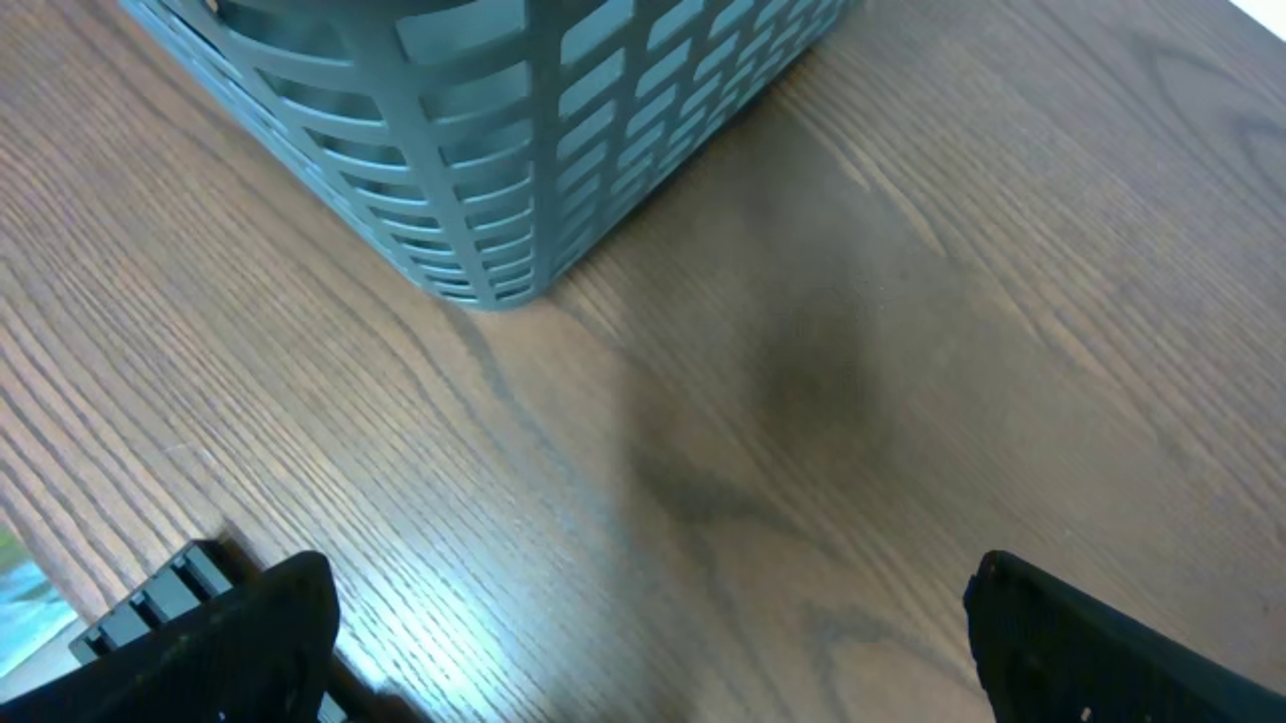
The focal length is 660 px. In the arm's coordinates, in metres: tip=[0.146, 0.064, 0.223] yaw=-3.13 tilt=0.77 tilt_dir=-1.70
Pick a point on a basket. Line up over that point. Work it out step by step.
Basket: pixel (479, 121)
Going straight down, the gripper lands at: (581, 576)
Error right in the picture ~ -0.036 m
Error up in the picture ~ 0.106 m
Picture right, in the arm's axes = (cos(yaw), sin(yaw)) = (cos(-3.13), sin(-3.13)) = (-1.000, -0.012)
Picture up, in the arm's axes = (-sin(yaw), cos(yaw)) = (0.012, -1.000)
Move = error right * picture right + error up * picture up = -0.036 * (-1.000, -0.012) + 0.106 * (0.012, -1.000) = (0.037, -0.106) m
Target = tip + move = (0.146, 0.064) + (0.037, -0.106) = (0.183, -0.042) m
Distance to move = sqrt(0.037**2 + (-0.106)**2) = 0.112 m
Already lined up (within 0.02 m)? 0.112 >= 0.02, so no
